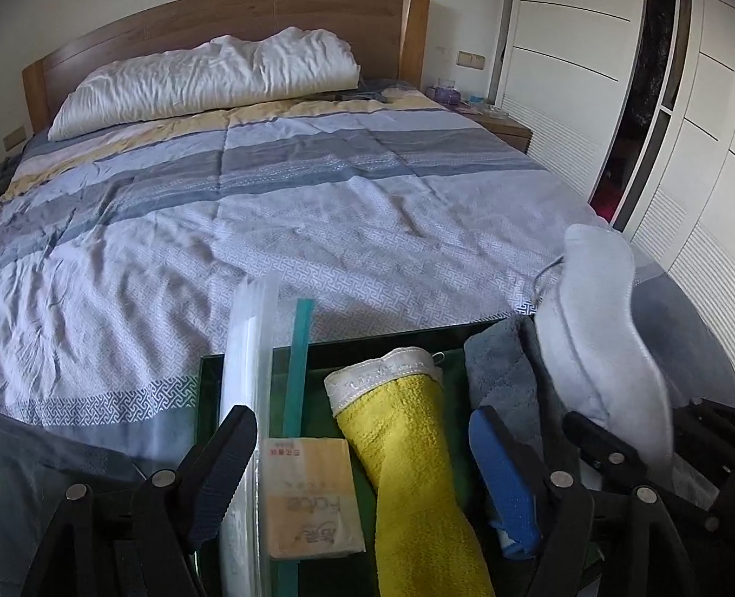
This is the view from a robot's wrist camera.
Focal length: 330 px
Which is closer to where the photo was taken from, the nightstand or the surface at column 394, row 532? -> the surface at column 394, row 532
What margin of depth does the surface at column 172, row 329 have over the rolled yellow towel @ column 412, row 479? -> 100 mm
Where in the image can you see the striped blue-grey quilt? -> column 304, row 214
